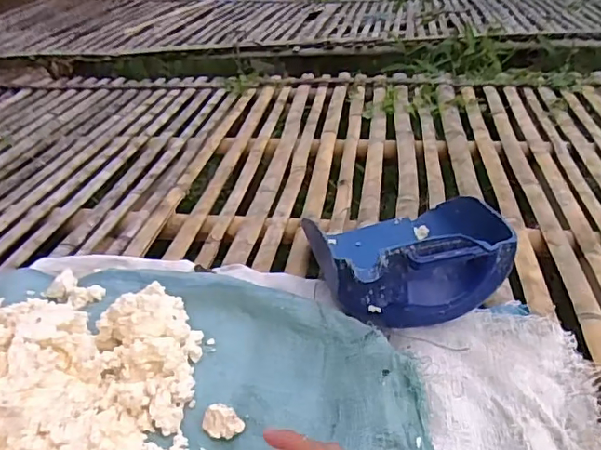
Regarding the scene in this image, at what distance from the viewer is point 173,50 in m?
2.440

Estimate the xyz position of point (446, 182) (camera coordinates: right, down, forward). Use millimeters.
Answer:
(332, -97, 1232)

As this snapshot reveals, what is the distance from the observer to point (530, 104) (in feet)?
5.051

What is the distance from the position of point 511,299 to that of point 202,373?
1.634 feet

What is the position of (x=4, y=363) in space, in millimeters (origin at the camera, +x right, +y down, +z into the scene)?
(-358, 167, 653)

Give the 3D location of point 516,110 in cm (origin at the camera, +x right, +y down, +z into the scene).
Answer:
(60.9, -32.3, 152.0)

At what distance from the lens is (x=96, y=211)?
4.008ft

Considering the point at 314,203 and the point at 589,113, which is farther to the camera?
the point at 589,113

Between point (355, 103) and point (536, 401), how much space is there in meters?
1.121

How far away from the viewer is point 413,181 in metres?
1.233

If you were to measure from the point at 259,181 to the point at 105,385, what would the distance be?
659 millimetres

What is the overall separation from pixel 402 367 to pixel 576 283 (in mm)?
399

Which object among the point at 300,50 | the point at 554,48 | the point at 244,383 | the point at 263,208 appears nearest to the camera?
the point at 244,383

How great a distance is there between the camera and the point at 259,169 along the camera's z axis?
4.425 feet

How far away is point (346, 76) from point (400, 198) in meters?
0.814

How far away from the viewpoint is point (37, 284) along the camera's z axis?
95.5 centimetres

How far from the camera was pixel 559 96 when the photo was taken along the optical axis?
1.558 meters

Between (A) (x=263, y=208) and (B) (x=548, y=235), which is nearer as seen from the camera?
(B) (x=548, y=235)

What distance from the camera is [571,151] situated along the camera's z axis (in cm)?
130.7

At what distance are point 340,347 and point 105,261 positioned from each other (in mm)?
494

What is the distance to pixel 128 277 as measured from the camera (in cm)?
94.4

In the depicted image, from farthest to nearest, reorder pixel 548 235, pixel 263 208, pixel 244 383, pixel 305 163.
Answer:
pixel 305 163 → pixel 263 208 → pixel 548 235 → pixel 244 383
